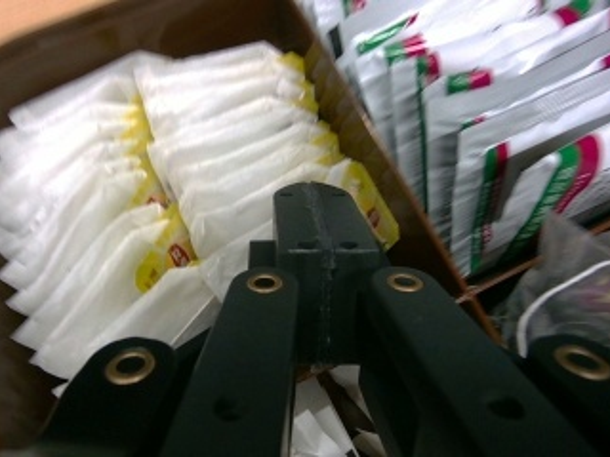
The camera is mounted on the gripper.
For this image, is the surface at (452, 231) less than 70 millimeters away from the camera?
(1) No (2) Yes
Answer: 1
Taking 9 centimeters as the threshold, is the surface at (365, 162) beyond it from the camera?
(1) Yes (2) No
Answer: 1
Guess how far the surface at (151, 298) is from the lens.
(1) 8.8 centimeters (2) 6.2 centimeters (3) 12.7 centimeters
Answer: 3
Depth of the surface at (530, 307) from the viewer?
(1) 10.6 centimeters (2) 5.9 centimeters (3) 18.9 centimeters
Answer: 1
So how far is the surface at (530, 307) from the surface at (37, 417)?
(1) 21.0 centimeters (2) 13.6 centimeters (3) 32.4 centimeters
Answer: 2
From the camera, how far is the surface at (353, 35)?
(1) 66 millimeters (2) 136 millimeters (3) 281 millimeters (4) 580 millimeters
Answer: 2
